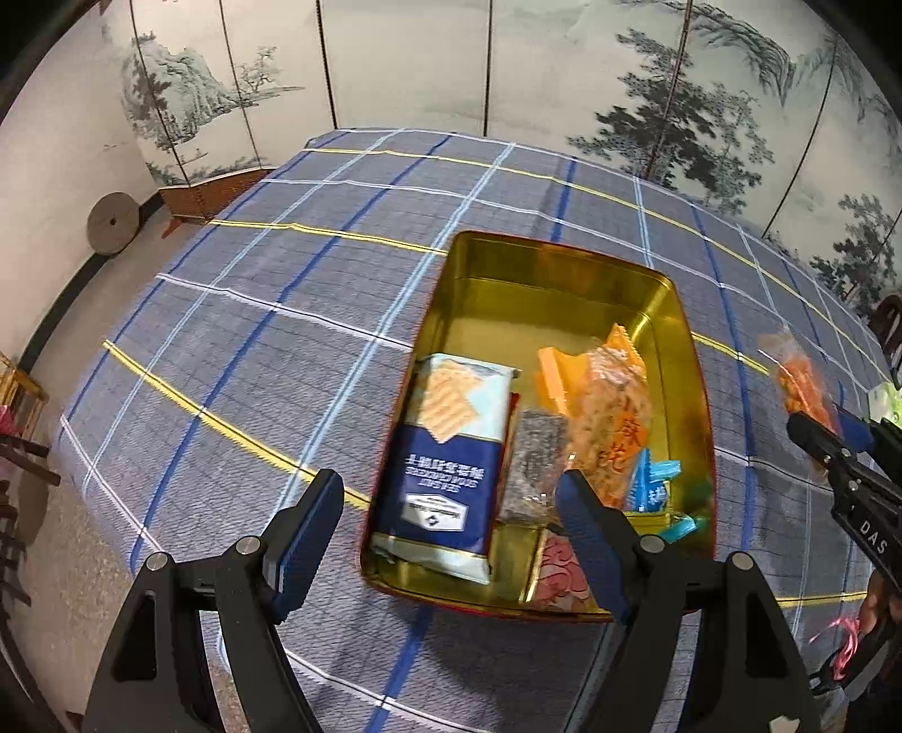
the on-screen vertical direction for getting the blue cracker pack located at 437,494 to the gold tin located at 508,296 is up
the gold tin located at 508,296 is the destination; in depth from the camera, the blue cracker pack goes farther
